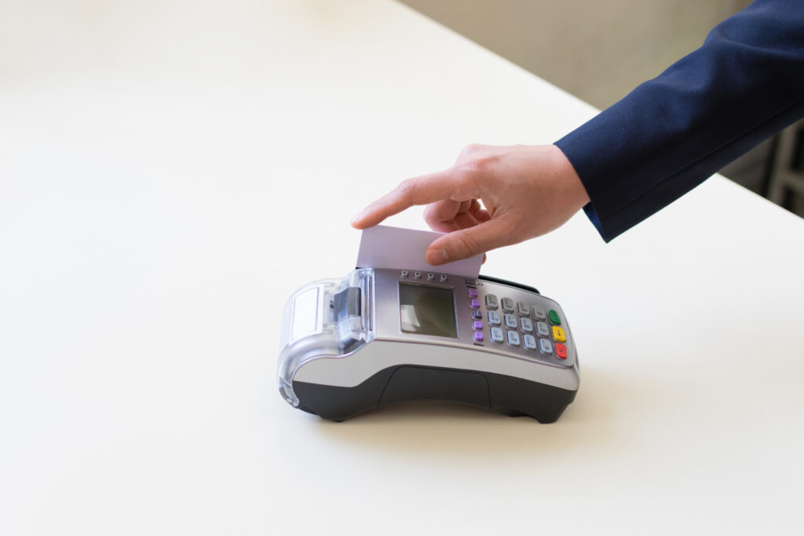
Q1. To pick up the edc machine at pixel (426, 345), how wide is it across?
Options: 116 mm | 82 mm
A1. 82 mm

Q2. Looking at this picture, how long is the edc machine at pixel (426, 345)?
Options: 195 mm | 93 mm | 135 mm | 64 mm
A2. 195 mm

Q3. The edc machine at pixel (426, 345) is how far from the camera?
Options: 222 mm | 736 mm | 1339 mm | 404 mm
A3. 736 mm

